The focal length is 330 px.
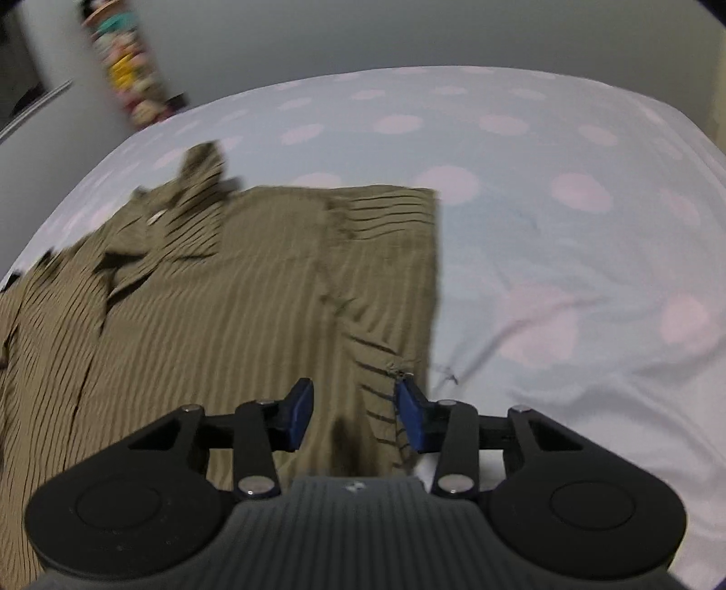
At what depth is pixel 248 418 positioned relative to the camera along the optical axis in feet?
0.277

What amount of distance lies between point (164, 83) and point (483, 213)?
7.181ft

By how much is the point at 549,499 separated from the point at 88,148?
2.229 meters

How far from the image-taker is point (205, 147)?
38.7 cm

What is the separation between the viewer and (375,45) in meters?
1.100

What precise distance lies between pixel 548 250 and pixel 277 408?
0.257m

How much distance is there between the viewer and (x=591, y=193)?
0.936 feet

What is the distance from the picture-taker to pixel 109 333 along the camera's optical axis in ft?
0.968

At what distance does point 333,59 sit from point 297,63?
18.9cm

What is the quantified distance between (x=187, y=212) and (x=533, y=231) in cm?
38.8

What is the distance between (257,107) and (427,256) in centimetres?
61.9

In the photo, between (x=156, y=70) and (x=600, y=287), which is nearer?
(x=600, y=287)

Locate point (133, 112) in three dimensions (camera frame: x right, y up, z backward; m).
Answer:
(-1.339, 1.165, -1.461)

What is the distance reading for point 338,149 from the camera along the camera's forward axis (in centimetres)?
42.1

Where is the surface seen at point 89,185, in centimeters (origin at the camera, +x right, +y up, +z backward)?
(-74.5, 33.6, -68.4)

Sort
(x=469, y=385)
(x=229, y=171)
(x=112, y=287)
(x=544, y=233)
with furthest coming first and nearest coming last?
(x=229, y=171) > (x=112, y=287) > (x=544, y=233) > (x=469, y=385)

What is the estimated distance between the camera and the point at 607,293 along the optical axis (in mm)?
215

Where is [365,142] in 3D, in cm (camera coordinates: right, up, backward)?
(1.5, 21.9, -41.7)

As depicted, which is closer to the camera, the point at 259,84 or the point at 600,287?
the point at 600,287

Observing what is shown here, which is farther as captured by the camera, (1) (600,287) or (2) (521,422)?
(1) (600,287)

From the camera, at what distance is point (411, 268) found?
10.14 inches

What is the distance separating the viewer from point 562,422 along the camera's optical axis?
173 millimetres

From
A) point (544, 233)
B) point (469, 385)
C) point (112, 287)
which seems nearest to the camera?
point (469, 385)
